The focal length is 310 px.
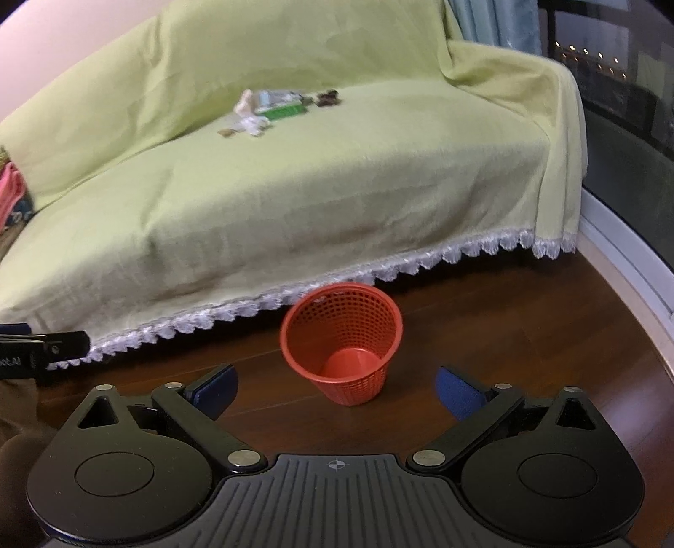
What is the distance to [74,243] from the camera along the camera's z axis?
0.498m

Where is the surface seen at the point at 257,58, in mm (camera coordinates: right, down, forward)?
(-194, -692, 706)

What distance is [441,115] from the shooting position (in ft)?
1.832

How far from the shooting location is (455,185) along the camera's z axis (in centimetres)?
53.3

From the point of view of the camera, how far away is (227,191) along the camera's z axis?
0.491 metres

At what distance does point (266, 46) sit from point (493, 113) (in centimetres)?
65.6

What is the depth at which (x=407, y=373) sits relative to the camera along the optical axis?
1.965 ft

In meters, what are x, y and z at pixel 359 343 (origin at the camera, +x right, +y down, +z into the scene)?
(0.078, 0.109, 0.654)

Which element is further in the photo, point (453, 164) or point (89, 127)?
point (89, 127)

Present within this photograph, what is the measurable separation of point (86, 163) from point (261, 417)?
1.005m

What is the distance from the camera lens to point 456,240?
628mm

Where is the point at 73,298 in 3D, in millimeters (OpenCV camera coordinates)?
(-541, 13, 509)

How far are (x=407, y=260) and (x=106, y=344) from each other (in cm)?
74.4

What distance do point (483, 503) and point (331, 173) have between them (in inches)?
20.03

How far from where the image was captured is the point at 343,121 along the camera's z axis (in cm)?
59.2

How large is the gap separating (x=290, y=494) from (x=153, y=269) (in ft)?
1.912

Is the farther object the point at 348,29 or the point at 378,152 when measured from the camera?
the point at 348,29

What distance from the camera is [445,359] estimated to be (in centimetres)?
59.8

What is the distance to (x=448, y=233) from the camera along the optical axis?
61.4cm

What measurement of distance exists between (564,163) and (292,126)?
602 mm
